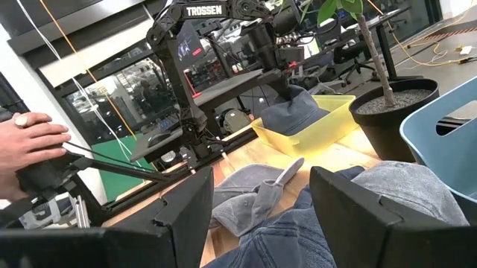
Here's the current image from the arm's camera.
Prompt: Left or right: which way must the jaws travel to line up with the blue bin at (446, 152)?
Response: Right

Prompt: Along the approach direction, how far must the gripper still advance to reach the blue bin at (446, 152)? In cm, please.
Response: 14.3 cm

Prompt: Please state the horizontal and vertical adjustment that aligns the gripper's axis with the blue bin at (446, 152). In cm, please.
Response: Right by 21.1 cm / down by 5.5 cm

